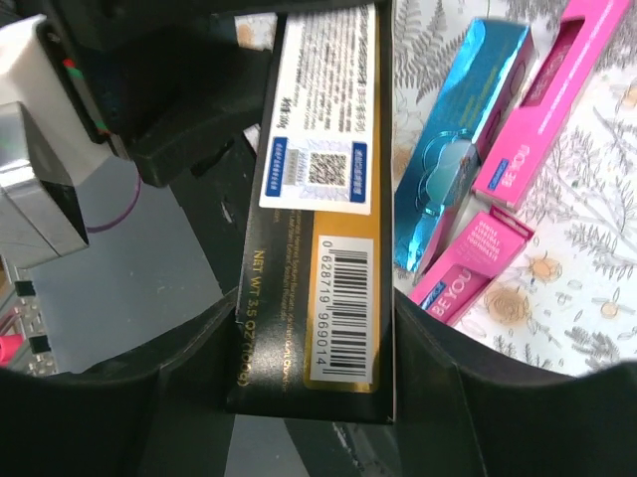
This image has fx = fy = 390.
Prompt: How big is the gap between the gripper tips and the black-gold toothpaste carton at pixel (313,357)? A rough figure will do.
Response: 0.04 metres.

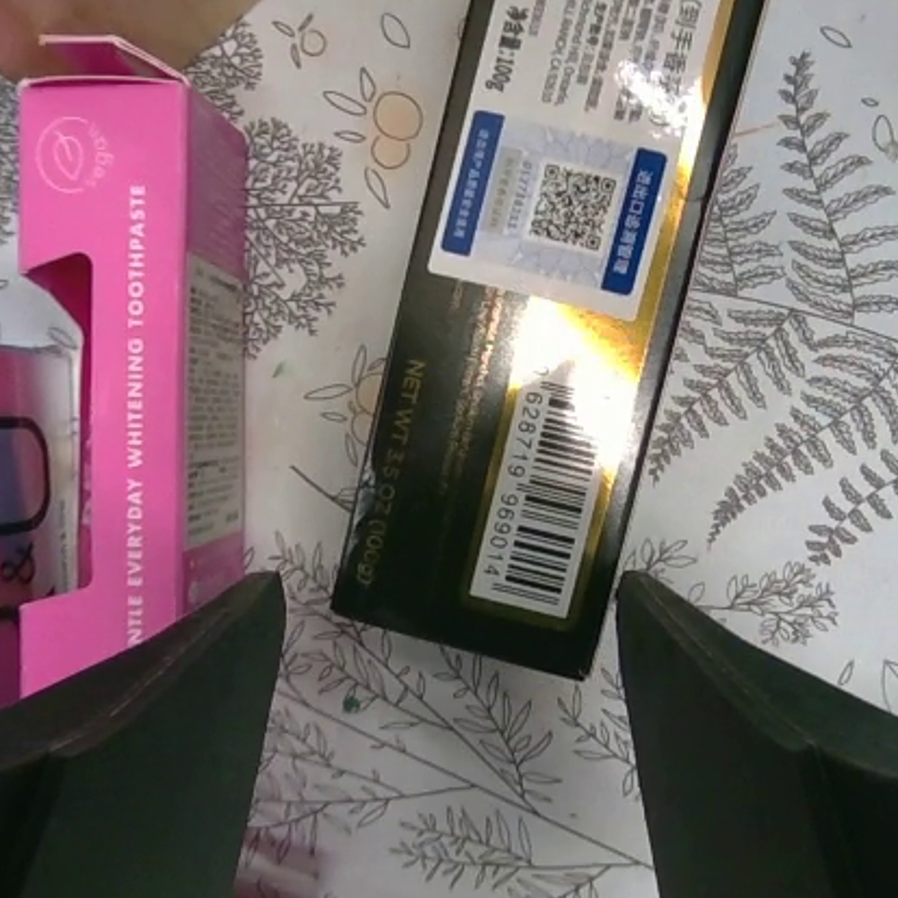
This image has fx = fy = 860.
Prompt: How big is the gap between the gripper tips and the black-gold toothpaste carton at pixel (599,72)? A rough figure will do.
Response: 0.09 metres.

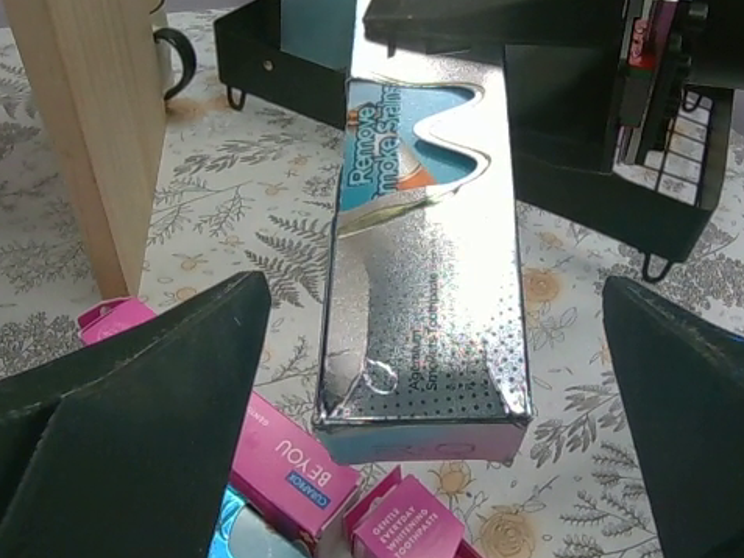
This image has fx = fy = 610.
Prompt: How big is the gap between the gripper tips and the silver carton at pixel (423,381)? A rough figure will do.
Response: 0.03 metres.

